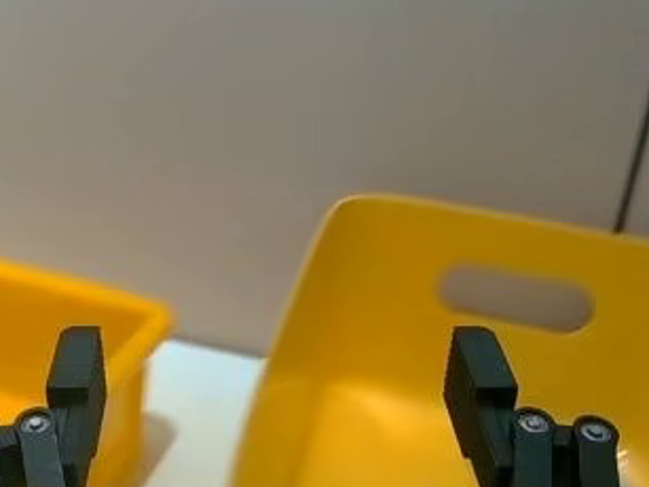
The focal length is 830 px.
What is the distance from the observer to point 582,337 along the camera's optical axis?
45.5 cm

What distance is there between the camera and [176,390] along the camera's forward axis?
0.462 m

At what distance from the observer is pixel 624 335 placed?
452 millimetres

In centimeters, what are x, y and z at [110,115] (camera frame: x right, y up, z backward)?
(-12.3, 7.3, -46.4)

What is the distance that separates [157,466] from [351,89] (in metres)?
0.216

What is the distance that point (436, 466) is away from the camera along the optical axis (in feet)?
1.452

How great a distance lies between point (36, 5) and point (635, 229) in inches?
13.60

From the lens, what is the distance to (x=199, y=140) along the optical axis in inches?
18.22

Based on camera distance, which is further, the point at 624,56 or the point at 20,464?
the point at 624,56

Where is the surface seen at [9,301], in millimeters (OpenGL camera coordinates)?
(-157, -29, -402)

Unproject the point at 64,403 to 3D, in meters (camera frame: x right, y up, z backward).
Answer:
(-0.048, -0.030, -0.151)

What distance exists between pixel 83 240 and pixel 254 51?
15.9 centimetres

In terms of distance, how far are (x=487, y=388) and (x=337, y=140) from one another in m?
0.307

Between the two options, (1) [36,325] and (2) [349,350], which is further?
(2) [349,350]

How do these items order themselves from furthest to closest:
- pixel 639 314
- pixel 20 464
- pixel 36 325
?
pixel 639 314 > pixel 36 325 > pixel 20 464

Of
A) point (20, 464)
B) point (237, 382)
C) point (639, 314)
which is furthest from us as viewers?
point (237, 382)

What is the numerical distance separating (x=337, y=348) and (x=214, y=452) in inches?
3.46

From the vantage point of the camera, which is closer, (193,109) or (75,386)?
(75,386)

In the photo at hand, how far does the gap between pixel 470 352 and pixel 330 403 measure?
30.6cm

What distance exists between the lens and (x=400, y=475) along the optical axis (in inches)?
16.95

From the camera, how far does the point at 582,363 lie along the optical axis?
1.508 ft

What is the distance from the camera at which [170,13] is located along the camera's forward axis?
43.8 centimetres

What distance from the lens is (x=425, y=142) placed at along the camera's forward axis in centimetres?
44.9
